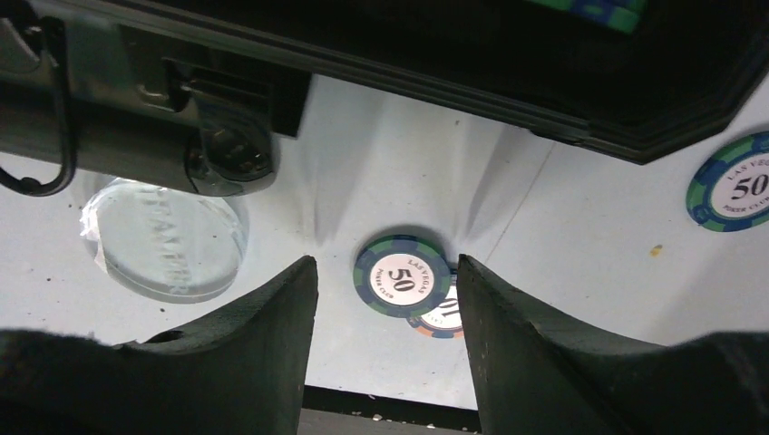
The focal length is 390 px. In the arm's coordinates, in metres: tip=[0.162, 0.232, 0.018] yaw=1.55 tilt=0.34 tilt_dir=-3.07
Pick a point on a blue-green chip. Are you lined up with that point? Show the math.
Blue-green chip: pixel (402, 274)
Spot straight below the gripper: (386, 254)
Offset right in the image: about 0.006 m
Offset up in the image: about -0.010 m
Image right, in the arm's axes = (cos(yaw), sin(yaw)) = (cos(1.55), sin(1.55)) = (0.021, 1.000)
Image up, in the arm's axes = (-sin(yaw), cos(yaw)) = (-1.000, 0.021)
Move = offset right * image right + offset up * image up = 0.006 * (0.021, 1.000) + (-0.010) * (-1.000, 0.021) = (0.010, 0.006) m
Target = tip + move = (0.162, 0.232) + (0.010, 0.006) = (0.172, 0.238) m
Distance to move = sqrt(0.010^2 + 0.006^2) = 0.012 m
Lined up (within 0.02 m)? 0.012 < 0.02, so yes
